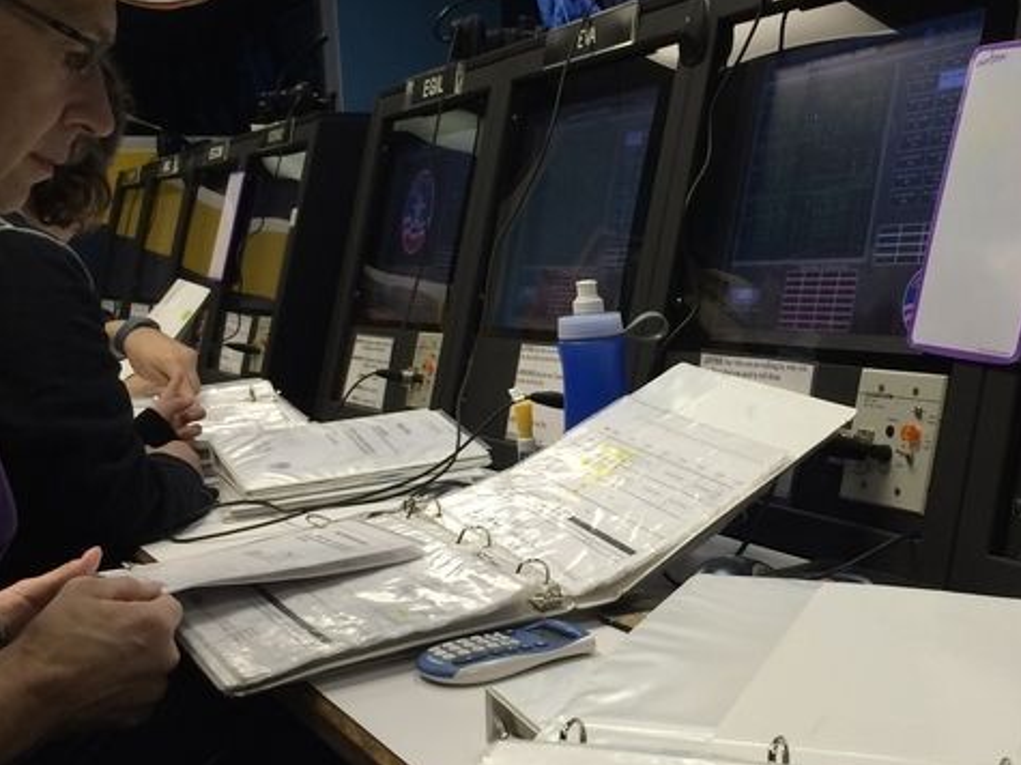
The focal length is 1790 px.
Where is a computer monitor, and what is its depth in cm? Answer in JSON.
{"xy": [830, 181], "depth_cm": 166.3}
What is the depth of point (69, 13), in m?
1.481
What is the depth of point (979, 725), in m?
1.063
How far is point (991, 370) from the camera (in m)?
1.398
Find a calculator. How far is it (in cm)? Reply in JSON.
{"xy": [504, 652], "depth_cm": 128.7}
